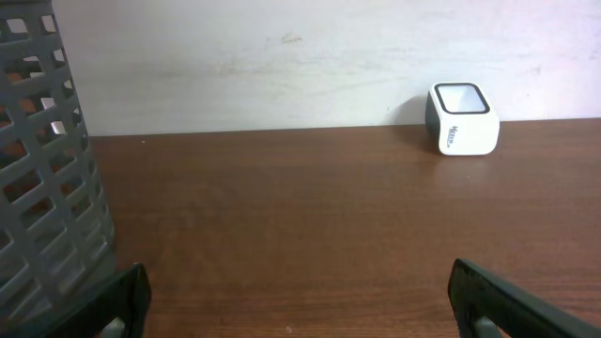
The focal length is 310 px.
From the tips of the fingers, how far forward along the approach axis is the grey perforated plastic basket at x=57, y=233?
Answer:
126 millimetres.
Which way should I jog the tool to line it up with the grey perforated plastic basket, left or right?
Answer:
Left, as far as I can tell.
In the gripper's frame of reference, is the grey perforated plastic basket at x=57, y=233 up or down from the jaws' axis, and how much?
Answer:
Move 82 millimetres down.
